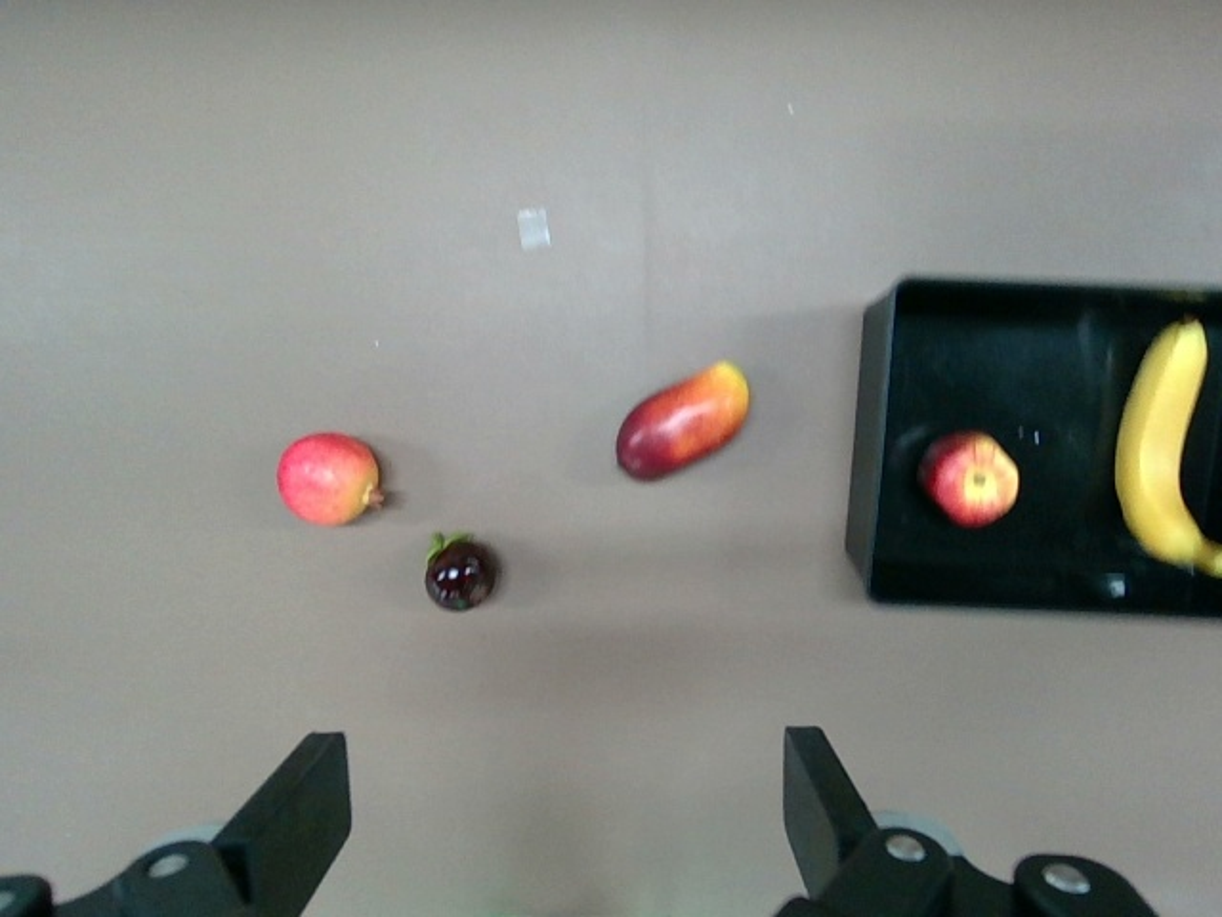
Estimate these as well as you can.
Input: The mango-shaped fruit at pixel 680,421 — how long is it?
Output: 11.8 cm.
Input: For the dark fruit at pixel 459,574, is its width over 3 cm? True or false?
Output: True.
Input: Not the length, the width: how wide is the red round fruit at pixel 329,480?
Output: 8.1 cm.
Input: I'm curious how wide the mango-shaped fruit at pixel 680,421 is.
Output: 6.3 cm.
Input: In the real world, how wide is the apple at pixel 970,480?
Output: 7.4 cm.
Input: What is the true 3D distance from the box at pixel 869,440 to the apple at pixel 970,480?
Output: 8.1 cm.
